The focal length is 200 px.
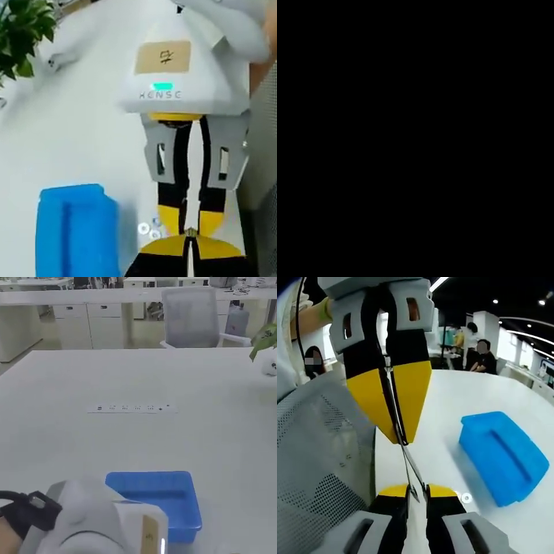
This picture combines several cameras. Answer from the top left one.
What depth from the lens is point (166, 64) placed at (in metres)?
0.08

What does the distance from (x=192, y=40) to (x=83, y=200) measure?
0.27m

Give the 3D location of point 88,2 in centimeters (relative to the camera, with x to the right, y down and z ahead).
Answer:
(-70.6, -154.8, 182.8)

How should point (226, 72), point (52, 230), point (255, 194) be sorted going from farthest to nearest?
point (52, 230)
point (255, 194)
point (226, 72)

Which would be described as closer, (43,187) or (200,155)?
(200,155)

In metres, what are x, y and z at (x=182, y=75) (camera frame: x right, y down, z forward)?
(0.017, -0.025, 0.073)

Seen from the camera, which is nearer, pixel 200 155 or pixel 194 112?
pixel 194 112

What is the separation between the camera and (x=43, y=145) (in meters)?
0.42

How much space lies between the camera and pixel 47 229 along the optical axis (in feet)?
0.83

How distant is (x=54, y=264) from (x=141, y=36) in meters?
0.61

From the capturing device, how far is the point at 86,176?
324mm

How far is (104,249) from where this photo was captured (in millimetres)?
206

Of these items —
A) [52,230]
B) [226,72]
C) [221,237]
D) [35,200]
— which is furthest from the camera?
[35,200]

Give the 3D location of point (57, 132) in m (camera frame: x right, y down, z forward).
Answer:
(-0.190, -0.013, 0.422)

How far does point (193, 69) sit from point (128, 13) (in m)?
0.90

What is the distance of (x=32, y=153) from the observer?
1.394 ft

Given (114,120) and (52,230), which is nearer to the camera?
(52,230)

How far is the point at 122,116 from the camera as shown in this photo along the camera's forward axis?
0.37 meters

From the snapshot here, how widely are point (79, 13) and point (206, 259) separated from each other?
5.319ft

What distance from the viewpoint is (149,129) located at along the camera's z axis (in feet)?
0.51

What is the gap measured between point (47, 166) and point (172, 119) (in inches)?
14.41

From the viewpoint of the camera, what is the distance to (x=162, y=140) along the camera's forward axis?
0.502 ft

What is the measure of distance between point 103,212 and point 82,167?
0.12m
